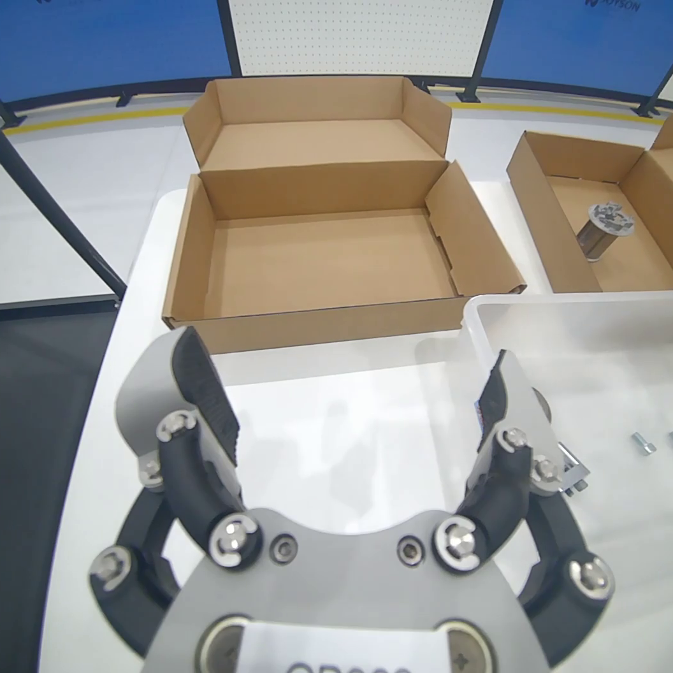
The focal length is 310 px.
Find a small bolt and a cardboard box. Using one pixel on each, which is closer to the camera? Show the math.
Small bolt: at (639, 440), depth ≈ 27.4 cm
Cardboard box: at (327, 218), depth ≈ 41.2 cm
Depths: 27.4 < 41.2
Answer: small bolt
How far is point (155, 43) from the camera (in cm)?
129.0
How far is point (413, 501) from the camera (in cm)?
25.0
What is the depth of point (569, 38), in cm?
149.2
